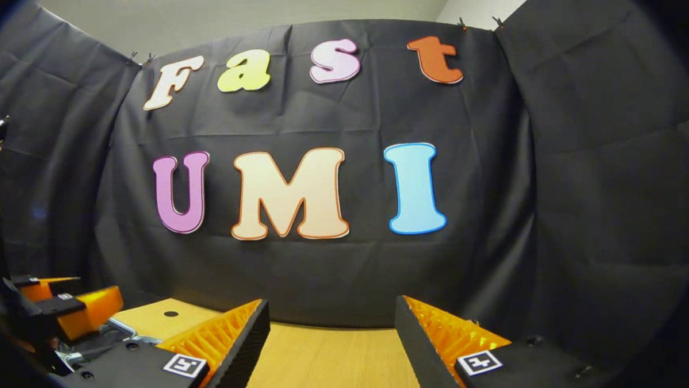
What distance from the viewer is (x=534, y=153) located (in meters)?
0.370

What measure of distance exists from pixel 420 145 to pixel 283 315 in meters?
0.377

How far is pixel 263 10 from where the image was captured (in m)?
0.909

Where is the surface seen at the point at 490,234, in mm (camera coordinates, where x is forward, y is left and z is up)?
(360, -237, -75)

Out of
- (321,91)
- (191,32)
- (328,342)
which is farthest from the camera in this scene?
(191,32)

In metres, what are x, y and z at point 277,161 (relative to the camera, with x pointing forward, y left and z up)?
(0.377, 0.102, 0.056)

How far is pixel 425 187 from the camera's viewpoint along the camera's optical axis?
363 millimetres

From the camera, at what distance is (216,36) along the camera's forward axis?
1038 millimetres

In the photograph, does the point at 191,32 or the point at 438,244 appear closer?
the point at 438,244

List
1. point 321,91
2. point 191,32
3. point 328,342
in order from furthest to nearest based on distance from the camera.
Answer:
1. point 191,32
2. point 321,91
3. point 328,342

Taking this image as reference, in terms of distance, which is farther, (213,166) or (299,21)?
(299,21)

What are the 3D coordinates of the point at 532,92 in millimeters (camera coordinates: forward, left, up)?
(355, -368, 218)

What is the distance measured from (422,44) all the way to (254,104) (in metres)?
0.358

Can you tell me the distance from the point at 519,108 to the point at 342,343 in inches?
22.09

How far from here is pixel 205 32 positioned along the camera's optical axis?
987 millimetres

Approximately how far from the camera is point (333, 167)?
1.222ft

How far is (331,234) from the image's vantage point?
0.358 meters

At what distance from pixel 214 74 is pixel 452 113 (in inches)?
18.59

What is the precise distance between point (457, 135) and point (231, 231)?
1.311 ft

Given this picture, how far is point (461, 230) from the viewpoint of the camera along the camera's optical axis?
356 mm

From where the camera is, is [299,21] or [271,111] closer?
[271,111]

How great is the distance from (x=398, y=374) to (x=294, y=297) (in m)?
0.204

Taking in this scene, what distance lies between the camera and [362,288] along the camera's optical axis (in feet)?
1.155
